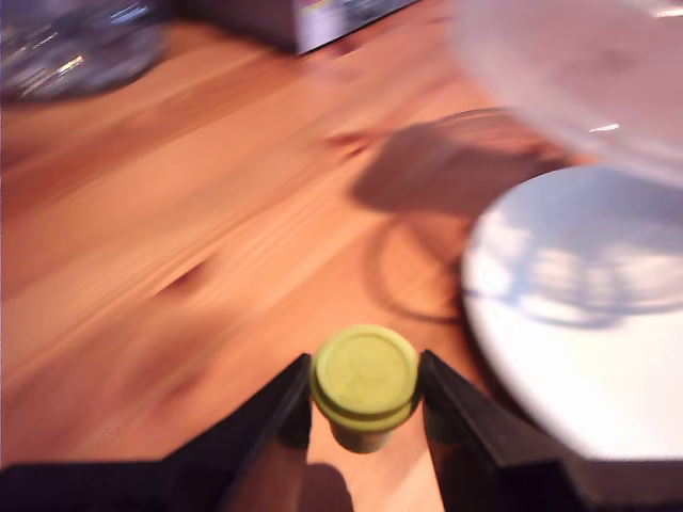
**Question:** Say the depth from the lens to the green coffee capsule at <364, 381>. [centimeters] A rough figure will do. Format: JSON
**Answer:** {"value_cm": 12}

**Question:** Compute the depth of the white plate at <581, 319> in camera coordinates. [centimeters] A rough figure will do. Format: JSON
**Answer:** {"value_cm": 23}

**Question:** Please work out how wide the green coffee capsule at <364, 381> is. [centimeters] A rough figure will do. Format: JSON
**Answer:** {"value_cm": 3}

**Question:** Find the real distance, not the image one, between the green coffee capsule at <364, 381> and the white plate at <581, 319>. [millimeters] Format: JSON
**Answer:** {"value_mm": 147}

